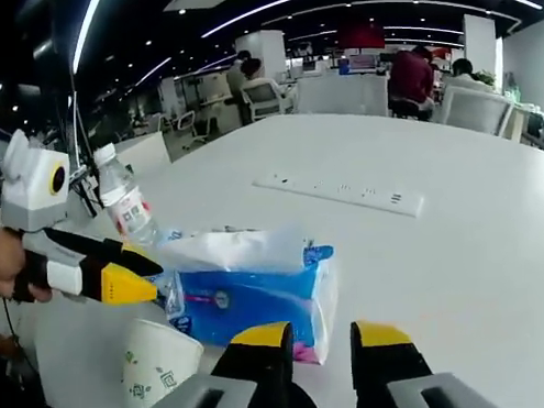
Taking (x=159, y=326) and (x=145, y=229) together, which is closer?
(x=159, y=326)

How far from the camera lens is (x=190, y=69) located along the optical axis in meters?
4.614

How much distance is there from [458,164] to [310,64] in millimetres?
3430

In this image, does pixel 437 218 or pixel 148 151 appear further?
pixel 148 151

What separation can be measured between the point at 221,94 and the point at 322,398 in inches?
197.15

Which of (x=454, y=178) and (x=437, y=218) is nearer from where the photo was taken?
(x=437, y=218)

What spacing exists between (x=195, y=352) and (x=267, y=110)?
9.426 feet

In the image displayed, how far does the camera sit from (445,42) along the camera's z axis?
2.801 metres

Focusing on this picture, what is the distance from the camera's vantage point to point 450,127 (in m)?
0.646

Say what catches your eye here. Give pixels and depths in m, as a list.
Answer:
- blue tissue pack [264,293]: 0.150 m
- white worktop [473,238]: 0.220 m
- paper cup [159,364]: 0.117 m
- white power strip [341,191]: 0.375 m

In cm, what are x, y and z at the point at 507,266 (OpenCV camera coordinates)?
(27.9, 7.2, 16.3)

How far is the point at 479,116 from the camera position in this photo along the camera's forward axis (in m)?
0.757

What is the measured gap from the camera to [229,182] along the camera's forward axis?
49.9 cm

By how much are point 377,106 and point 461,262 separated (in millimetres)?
981

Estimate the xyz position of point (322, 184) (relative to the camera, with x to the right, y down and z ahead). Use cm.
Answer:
(9.0, -3.6, 41.0)

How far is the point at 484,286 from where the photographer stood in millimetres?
159

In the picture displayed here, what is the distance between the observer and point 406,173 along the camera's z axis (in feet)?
1.291

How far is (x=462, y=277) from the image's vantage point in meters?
0.181
